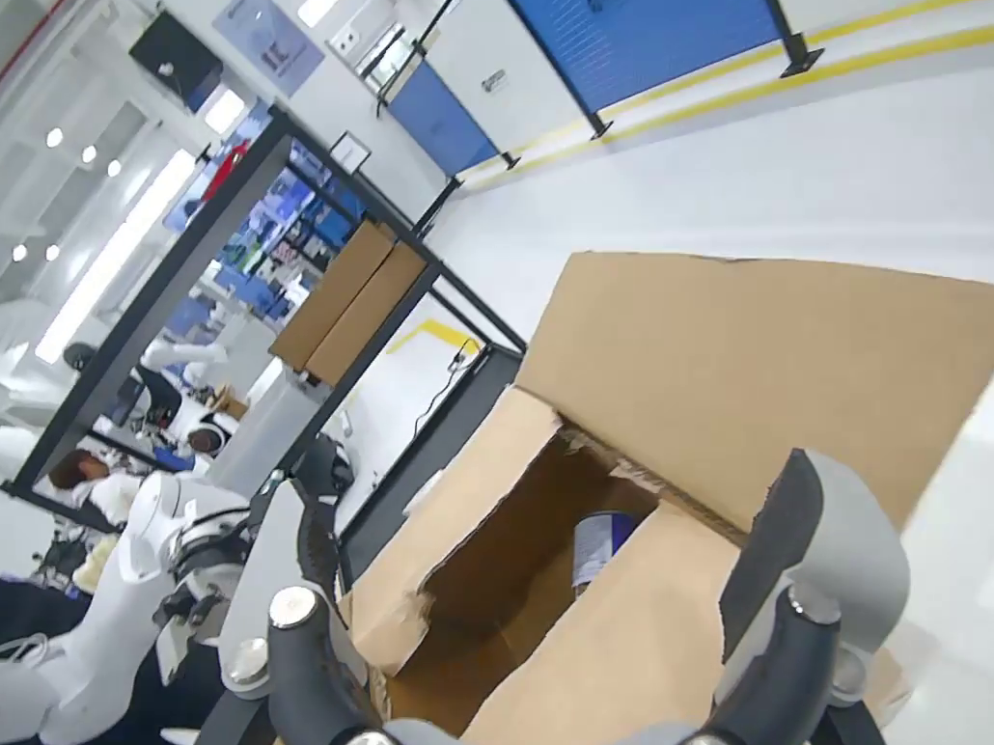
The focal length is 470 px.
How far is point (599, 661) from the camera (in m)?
0.220
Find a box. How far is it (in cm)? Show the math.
Pixel: (350, 270)
Endpoints: (284, 361), (383, 226)
Size in pixels = √((383 − 284)² + (361 − 226)²) = 167 px
True size ≈ 31.4 cm
Depth = focal length × true size ÷ size in pixels = 470 × 31.4 ÷ 167 = 88.4 cm
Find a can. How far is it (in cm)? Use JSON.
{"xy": [603, 532], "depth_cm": 37.2}
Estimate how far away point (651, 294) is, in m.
0.290
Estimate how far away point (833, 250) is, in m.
1.233
